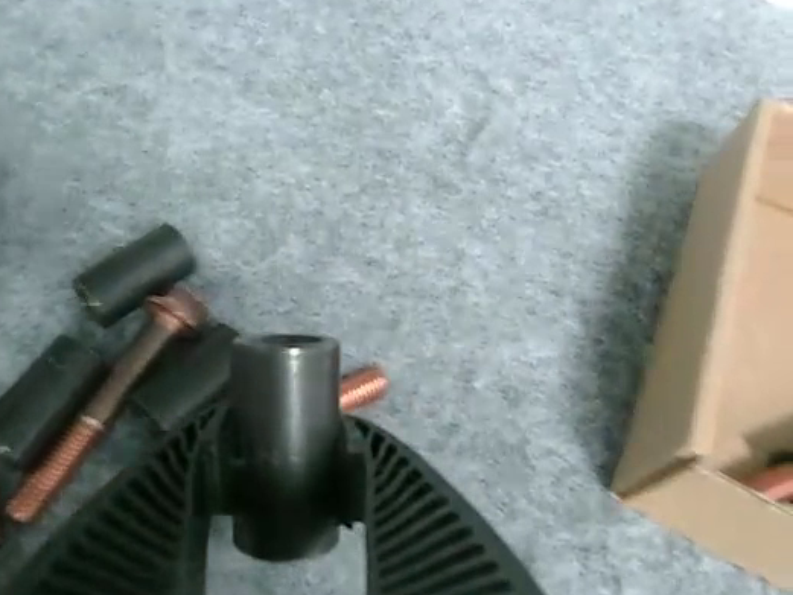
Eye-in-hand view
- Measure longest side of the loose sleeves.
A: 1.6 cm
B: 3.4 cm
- B
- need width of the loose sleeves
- 1.7 cm
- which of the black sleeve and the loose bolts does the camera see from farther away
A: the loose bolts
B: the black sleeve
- A
